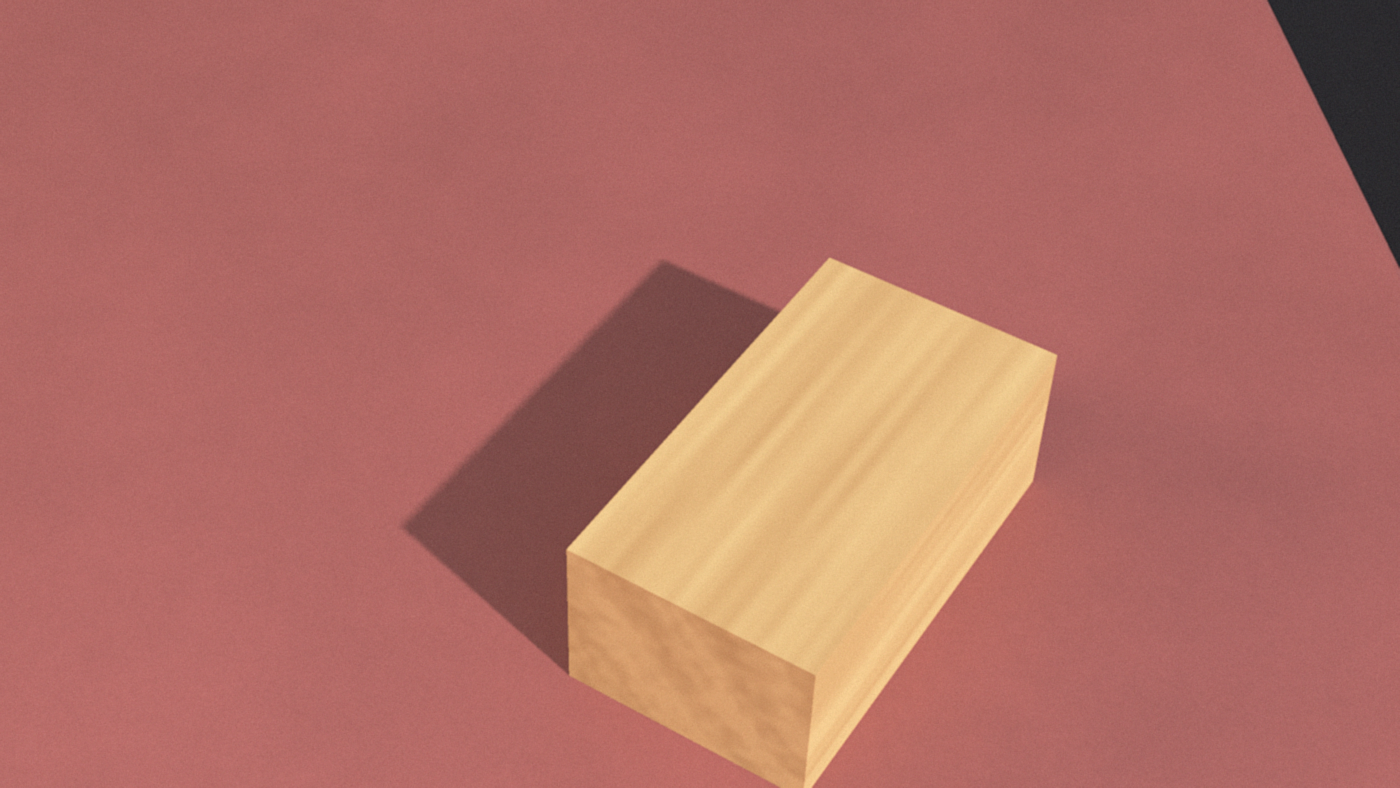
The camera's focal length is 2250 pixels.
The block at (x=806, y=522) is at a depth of 28.2 cm.
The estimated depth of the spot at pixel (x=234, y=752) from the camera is 28.6 cm.
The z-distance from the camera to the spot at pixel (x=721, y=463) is 28.9 cm.
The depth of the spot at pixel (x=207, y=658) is 29.6 cm.
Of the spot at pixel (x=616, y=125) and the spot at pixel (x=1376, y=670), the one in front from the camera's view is the spot at pixel (x=1376, y=670).
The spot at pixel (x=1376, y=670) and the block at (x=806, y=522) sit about 8.2 cm from each other.
